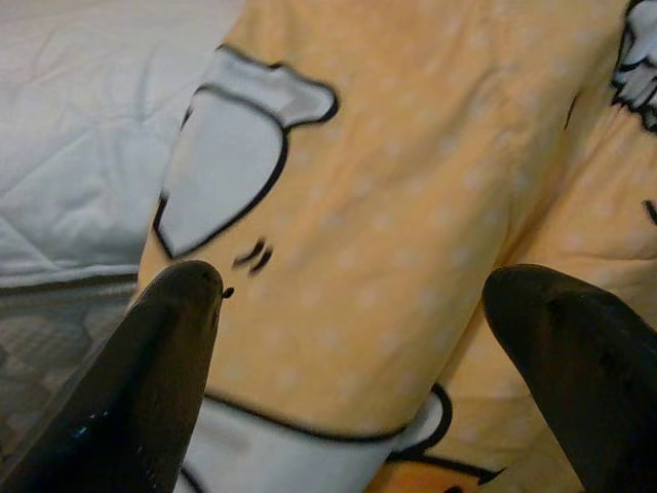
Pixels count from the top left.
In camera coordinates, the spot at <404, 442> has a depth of 21.5 cm.
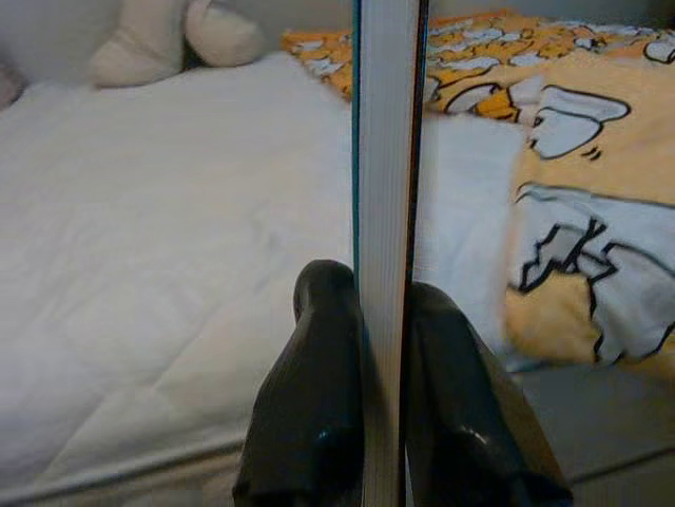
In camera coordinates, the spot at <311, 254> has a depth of 42.8 cm.
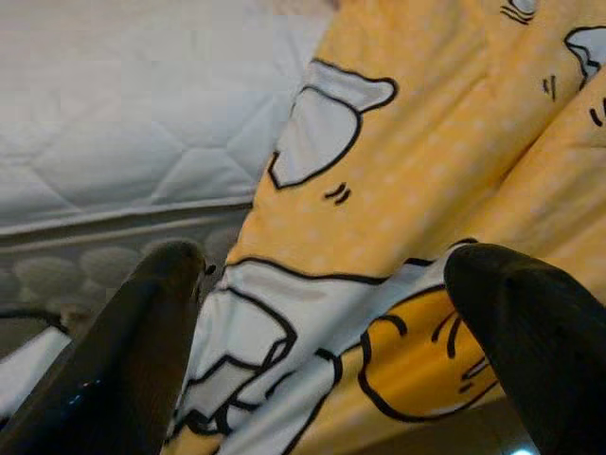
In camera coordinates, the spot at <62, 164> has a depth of 33.1 cm.
